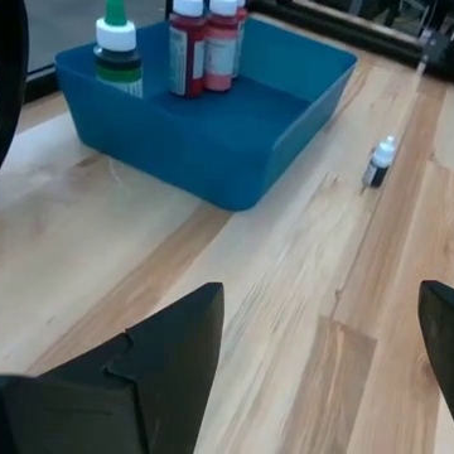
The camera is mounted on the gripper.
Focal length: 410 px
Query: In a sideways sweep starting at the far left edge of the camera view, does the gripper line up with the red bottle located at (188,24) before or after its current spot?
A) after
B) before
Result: B) before
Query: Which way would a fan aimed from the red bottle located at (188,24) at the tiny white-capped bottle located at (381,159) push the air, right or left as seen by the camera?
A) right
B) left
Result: A) right
